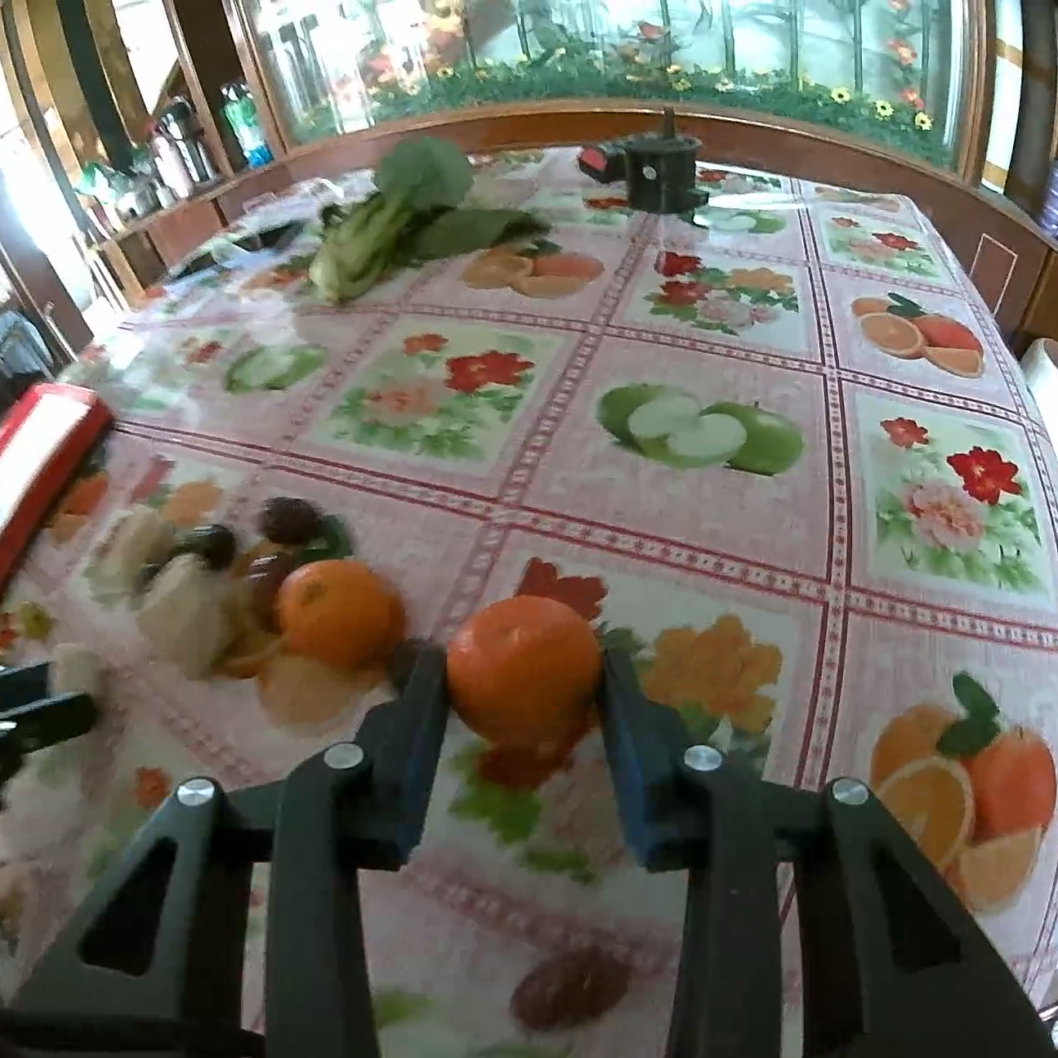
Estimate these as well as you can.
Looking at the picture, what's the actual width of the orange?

about 0.032 m

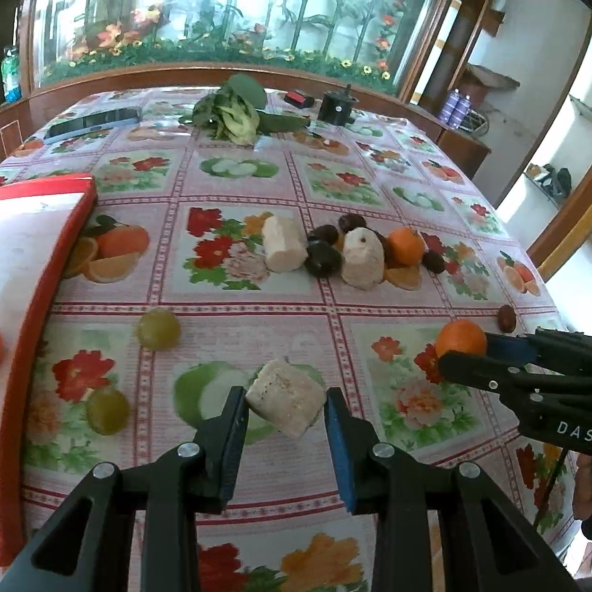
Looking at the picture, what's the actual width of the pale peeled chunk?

about 0.029 m

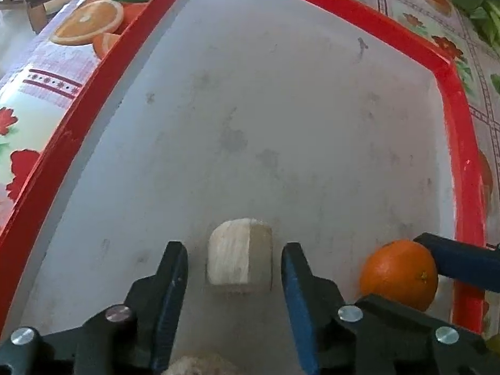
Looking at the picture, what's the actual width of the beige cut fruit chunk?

about 0.023 m

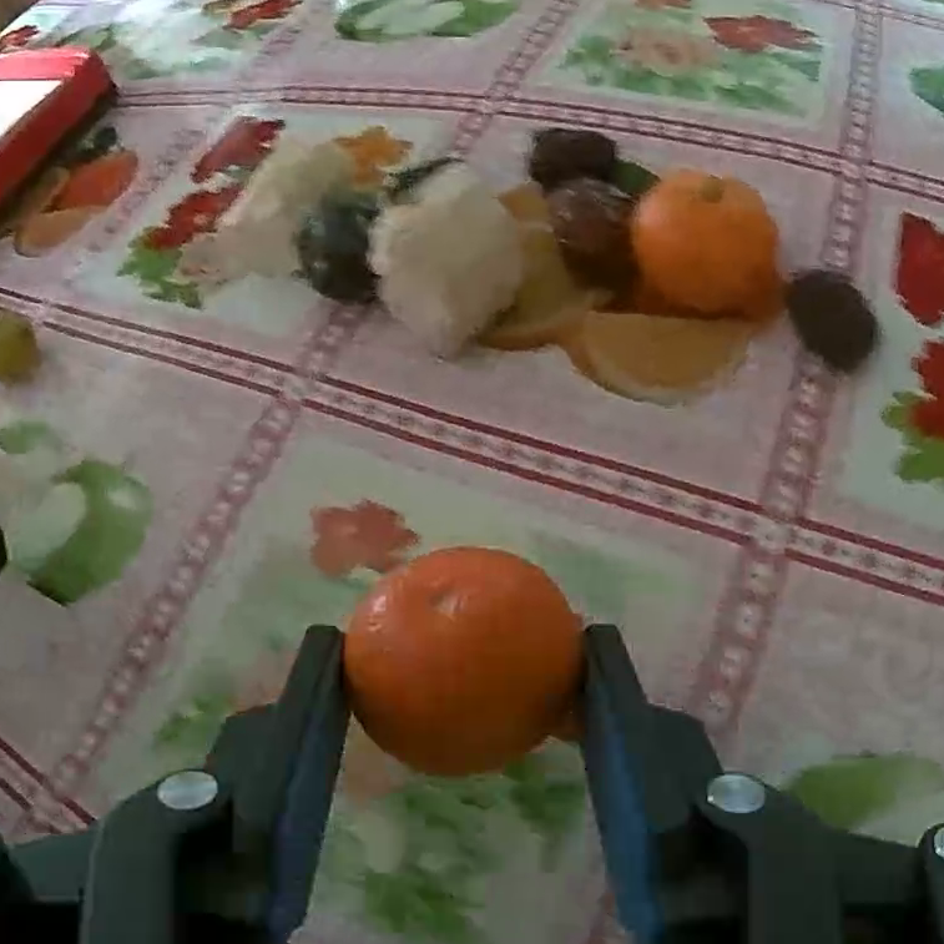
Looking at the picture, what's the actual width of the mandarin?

about 0.033 m

